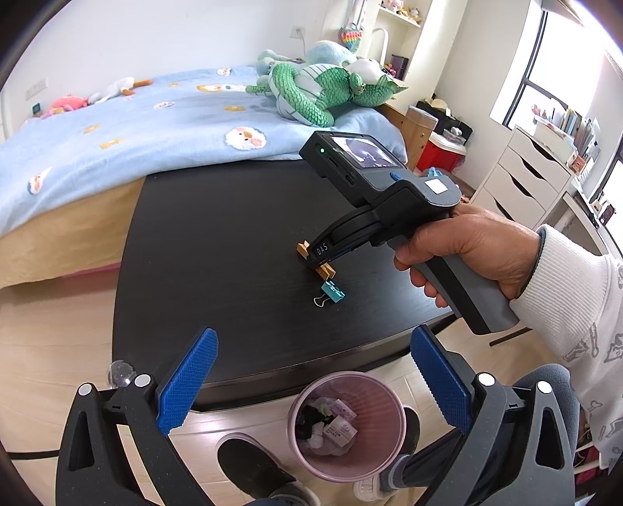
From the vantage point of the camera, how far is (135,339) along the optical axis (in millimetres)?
190

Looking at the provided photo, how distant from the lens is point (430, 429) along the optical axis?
51.1 centimetres

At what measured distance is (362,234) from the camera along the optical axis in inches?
6.51

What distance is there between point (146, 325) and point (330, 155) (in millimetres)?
245

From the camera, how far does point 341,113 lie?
0.58 m

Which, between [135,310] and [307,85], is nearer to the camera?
[135,310]

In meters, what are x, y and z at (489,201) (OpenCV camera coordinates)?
(0.816, -0.290, 0.873)

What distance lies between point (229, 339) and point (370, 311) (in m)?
0.16

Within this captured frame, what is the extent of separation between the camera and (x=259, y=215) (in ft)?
1.11

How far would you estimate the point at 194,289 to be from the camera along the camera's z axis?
244mm

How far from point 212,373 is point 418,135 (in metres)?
0.64

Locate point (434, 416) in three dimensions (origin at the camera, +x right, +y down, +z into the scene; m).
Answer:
(0.355, 0.451, 0.538)

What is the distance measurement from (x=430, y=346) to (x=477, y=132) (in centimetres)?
189.3

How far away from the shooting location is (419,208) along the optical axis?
0.436 feet

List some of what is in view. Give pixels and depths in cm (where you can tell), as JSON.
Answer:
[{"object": "pink trash bin", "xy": [349, 426], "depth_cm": 46.1}, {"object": "green plush toy", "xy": [312, 92], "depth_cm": 46.8}, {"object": "blue blanket", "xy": [117, 129]}]

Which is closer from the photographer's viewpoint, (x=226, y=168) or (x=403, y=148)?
(x=226, y=168)

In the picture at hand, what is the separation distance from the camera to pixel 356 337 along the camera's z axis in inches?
9.86
